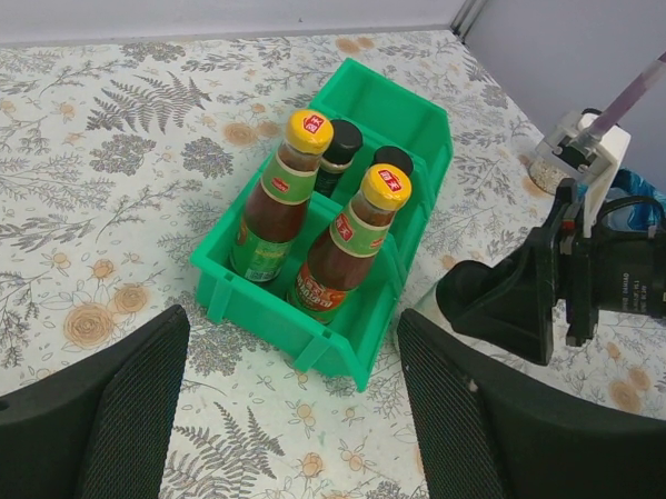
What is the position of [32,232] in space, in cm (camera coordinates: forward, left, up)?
(41.6, 27.4, 1.5)

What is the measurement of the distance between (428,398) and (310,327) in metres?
0.260

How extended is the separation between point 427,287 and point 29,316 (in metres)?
0.391

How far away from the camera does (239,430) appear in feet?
1.267

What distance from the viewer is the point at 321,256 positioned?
378 millimetres

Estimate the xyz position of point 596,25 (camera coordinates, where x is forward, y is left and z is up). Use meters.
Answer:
(0.767, -0.408, 0.349)

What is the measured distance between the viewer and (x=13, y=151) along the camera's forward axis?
0.455 m

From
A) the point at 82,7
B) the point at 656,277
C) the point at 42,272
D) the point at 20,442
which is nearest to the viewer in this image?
the point at 20,442

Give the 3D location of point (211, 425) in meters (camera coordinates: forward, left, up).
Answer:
(0.381, 0.099, -0.143)

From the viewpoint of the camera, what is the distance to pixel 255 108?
0.607 meters

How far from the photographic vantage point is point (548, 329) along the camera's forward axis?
34.7cm

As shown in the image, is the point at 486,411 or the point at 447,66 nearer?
the point at 486,411

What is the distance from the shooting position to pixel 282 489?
0.373 meters

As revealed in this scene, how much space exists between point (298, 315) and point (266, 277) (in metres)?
0.081

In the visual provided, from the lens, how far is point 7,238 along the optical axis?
40.5 cm

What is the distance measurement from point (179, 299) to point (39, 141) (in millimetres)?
229

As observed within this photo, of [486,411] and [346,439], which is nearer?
[486,411]

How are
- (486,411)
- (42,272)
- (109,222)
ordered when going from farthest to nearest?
(109,222) > (42,272) > (486,411)

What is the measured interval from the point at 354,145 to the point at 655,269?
0.871ft

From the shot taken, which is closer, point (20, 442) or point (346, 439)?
point (20, 442)

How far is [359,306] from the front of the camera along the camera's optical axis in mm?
478

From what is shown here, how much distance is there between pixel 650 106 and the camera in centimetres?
73.6

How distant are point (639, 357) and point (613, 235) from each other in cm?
34.3
